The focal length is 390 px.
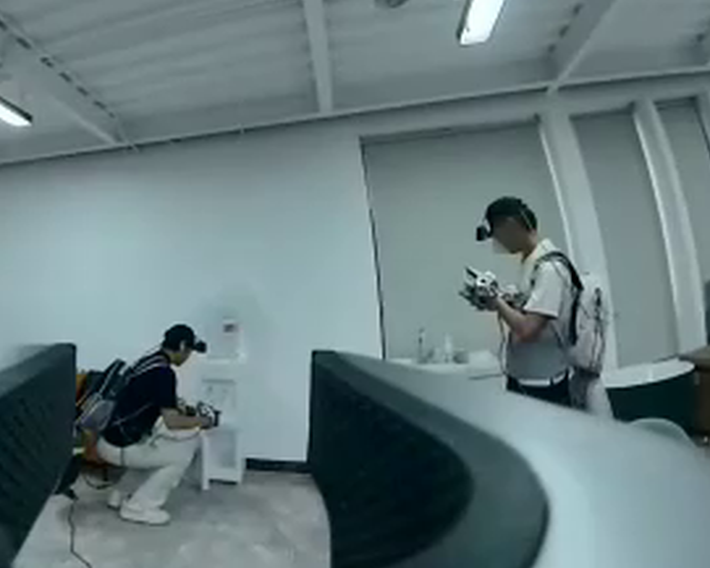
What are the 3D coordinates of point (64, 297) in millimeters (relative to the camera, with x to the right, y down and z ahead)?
(-2511, 269, 2969)

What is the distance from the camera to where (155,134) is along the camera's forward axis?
2.941m

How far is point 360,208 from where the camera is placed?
3144 mm

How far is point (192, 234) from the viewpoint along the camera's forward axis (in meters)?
3.068

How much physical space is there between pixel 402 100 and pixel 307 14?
1.303 metres

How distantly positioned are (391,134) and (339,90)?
57.0 centimetres

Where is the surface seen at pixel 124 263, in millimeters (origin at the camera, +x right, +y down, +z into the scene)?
(-1911, -94, 3021)

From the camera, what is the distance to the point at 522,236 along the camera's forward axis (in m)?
2.045

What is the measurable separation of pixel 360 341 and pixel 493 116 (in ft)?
6.757

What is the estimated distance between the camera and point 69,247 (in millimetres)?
3004

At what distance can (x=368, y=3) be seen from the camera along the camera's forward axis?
203.9 centimetres

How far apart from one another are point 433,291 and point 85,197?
123.37 inches

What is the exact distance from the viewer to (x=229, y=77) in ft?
8.416

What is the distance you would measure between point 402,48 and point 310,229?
4.919ft

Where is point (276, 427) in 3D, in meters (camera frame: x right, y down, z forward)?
(-0.519, 1.073, 3.003)

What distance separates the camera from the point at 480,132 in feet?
10.942

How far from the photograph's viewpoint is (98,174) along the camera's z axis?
10.034 ft

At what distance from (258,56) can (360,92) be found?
919 mm
